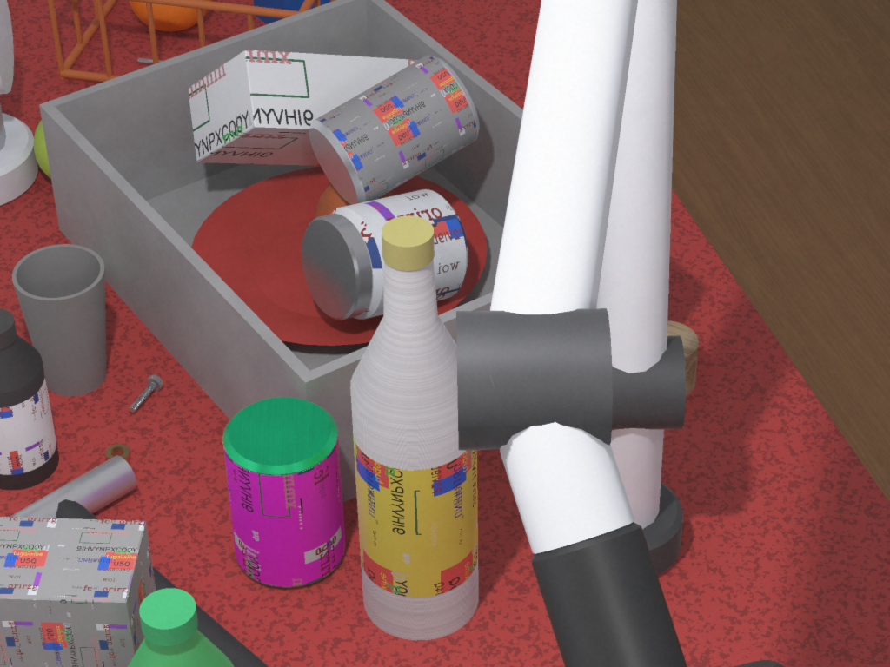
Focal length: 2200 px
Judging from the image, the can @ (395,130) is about 0.12 m long.
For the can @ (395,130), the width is 0.07 m.
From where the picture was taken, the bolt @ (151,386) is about 1.61 m away.
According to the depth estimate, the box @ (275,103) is 1.66 m from the camera.
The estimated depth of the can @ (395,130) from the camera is 1.62 m.
